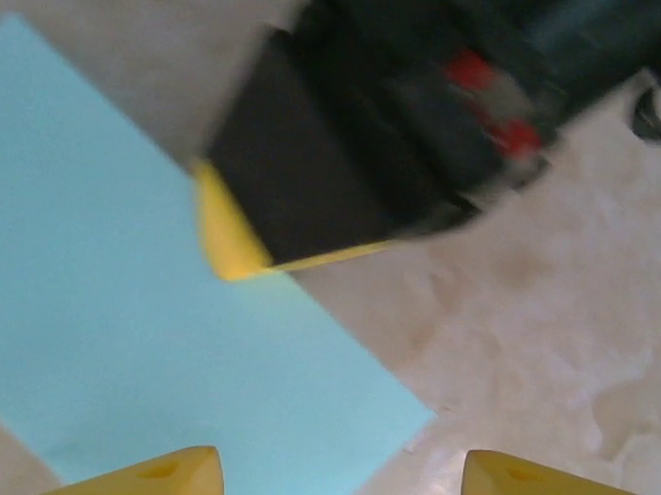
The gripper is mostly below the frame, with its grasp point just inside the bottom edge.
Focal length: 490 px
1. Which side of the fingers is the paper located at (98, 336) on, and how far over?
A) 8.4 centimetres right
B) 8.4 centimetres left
B
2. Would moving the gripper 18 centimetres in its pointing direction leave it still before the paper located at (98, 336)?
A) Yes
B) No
B
